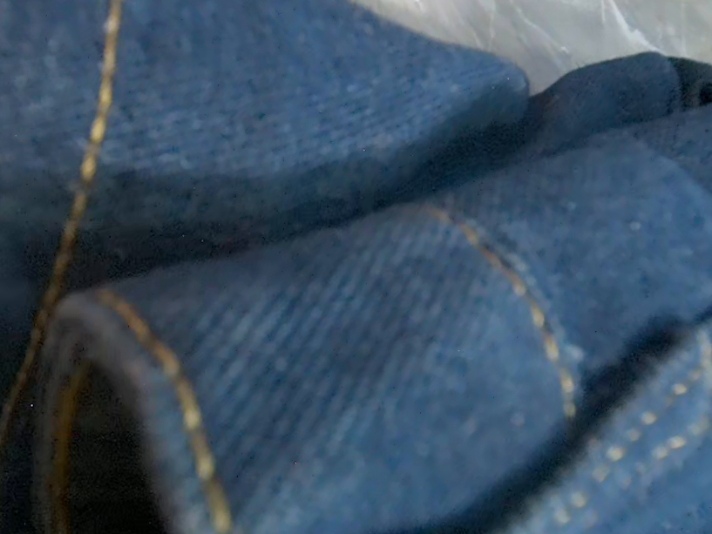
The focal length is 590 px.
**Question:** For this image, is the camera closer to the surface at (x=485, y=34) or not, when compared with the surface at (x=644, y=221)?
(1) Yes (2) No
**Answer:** (2) No

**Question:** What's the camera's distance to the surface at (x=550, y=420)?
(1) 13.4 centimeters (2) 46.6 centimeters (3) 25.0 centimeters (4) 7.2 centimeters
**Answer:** (4) 7.2 centimeters

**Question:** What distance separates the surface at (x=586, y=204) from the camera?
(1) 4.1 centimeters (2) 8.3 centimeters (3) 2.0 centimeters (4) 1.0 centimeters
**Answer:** (2) 8.3 centimeters

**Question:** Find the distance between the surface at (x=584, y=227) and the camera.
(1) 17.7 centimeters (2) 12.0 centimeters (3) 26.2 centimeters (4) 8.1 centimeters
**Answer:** (4) 8.1 centimeters

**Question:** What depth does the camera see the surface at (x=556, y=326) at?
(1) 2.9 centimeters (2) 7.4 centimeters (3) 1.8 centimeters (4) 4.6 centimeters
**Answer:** (2) 7.4 centimeters

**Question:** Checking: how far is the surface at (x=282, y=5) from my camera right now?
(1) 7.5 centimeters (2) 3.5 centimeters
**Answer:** (1) 7.5 centimeters

